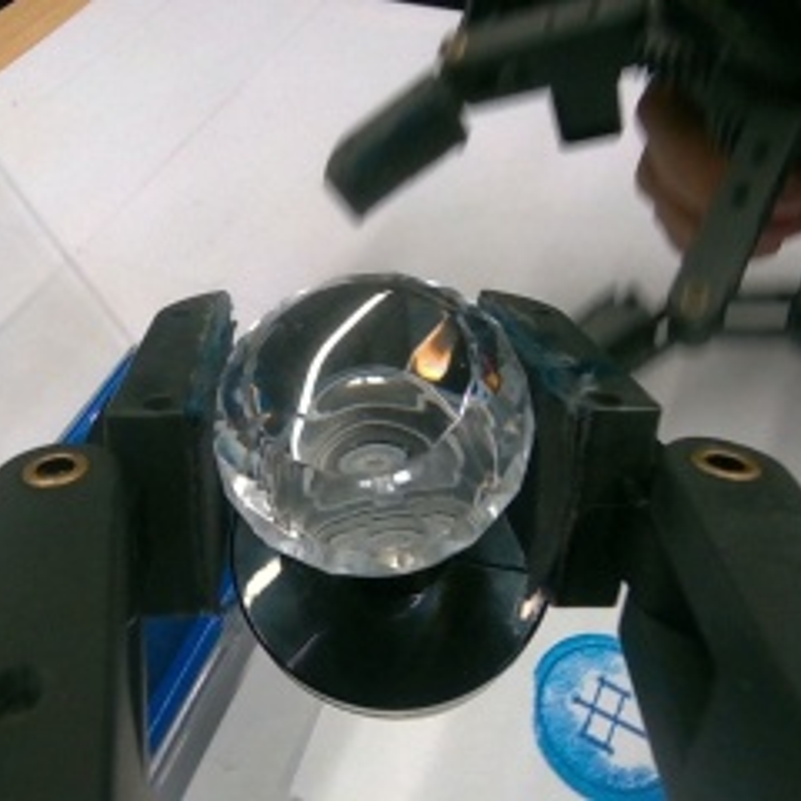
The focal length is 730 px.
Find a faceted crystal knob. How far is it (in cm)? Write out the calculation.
Location: (372, 425)
Endpoints: (217, 457), (525, 395)
Span in the image = sqrt((525 - 217)^2 + (457 - 395)^2) = 314 px
True span ≈ 4.0 cm
Distance from the camera = focal length * true span / span in the image = 730 * 4.0 / 314 = 9.3 cm
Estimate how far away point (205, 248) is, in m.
0.329
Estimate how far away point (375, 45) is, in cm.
43.7
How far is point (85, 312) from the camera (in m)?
0.262
